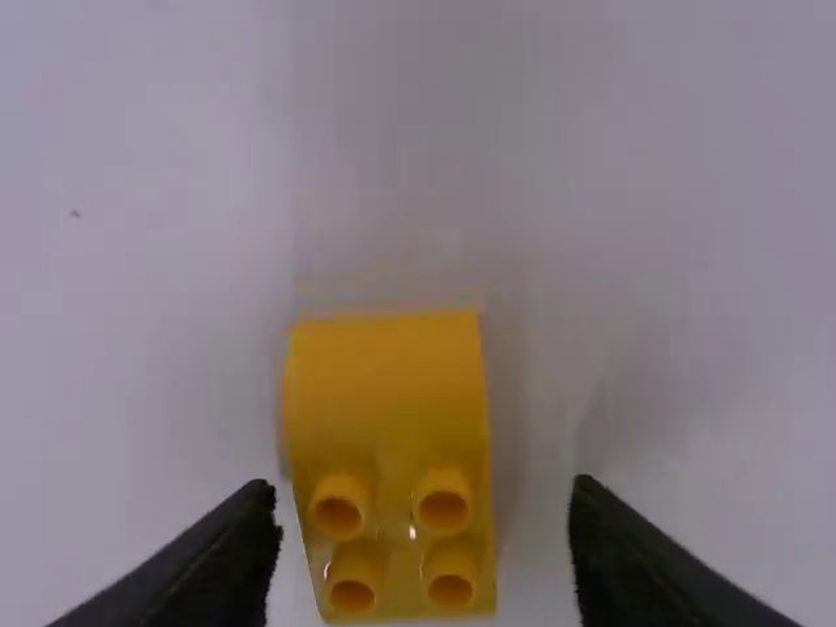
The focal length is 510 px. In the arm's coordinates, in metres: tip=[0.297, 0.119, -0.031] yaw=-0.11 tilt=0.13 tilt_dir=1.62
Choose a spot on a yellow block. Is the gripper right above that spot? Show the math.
Yellow block: pixel (389, 406)
Going straight down, the gripper lands at: (423, 507)
Error right in the image ≈ -0.005 m
Error up in the image ≈ 0.028 m
Image right, in the arm's axes = (cos(yaw), sin(yaw)) = (cos(-0.11), sin(-0.11)) = (0.994, -0.110)
Image up, in the arm's axes = (-sin(yaw), cos(yaw)) = (0.110, 0.994)
Move = error right × image right + error up × image up = -0.005 × (0.994, -0.110) + 0.028 × (0.110, 0.994) = (-0.002, 0.028) m
New position = tip + move = (0.297, 0.119) + (-0.002, 0.028) = (0.295, 0.147) m
Distance to move = √((-0.002)² + 0.028²) = 0.028 m
Lined up (within 0.02 m)? 0.028 ≥ 0.02, so no
